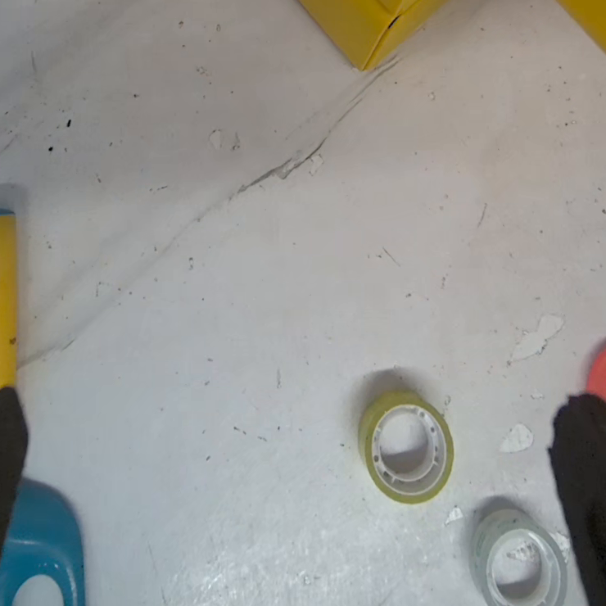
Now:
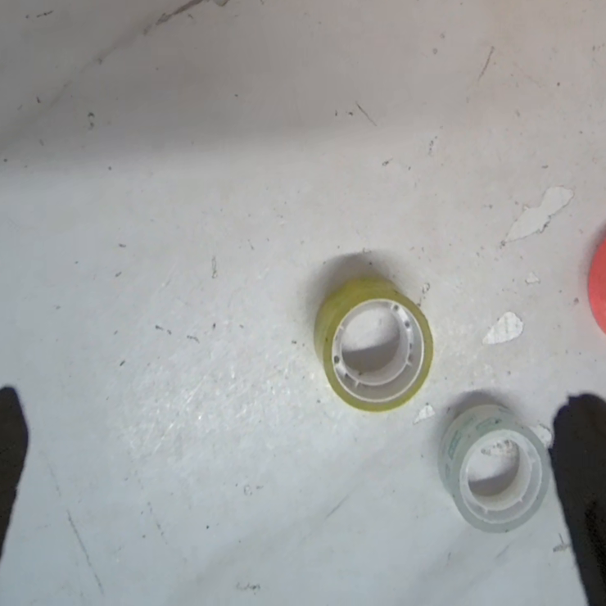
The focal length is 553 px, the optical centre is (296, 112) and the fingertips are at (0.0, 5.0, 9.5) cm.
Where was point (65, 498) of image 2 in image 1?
[160, 577]
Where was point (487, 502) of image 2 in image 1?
[515, 603]
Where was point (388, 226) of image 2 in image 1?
[413, 347]
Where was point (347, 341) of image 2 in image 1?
[384, 443]
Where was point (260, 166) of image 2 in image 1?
[312, 298]
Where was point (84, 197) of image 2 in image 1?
[184, 321]
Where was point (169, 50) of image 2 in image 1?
[246, 211]
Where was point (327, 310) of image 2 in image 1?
[367, 416]
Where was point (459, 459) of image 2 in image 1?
[486, 557]
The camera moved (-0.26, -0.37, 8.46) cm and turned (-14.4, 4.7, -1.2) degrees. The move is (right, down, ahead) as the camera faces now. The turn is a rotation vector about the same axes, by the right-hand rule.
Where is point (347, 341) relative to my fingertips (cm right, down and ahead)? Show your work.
Same point in image 1: (384, 443)
Lens distortion: small, but non-square pixels can throw off triangulation
Depth by eye ~ 22.1 cm
Right of the camera ~ 2.0 cm
Down from the camera ~ 8.6 cm
From the fingertips = (right, down, depth) - fingertips = (2.0, 8.6, 22.1) - (0.0, 5.0, 9.5) = (2.0, 3.6, 12.6) cm
Is that point where the fingertips would close? no
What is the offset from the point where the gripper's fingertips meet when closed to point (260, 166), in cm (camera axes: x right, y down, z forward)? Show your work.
Same point in image 1: (312, 298)
Lens distortion: small, but non-square pixels can throw off triangulation
Depth by eye ~ 21.5 cm
Right of the camera = (x - centre x) * depth / focal length = (260 - 296) * 21.5 / 553 = -1.4 cm
Down from the camera = (y - centre y) * depth / focal length = (166 - 112) * 21.5 / 553 = 2.1 cm
From the fingertips = (right, down, depth) - fingertips = (-1.4, 2.1, 21.5) - (0.0, 5.0, 9.5) = (-1.4, -2.9, 12.0) cm
Is that point where the fingertips would close? no
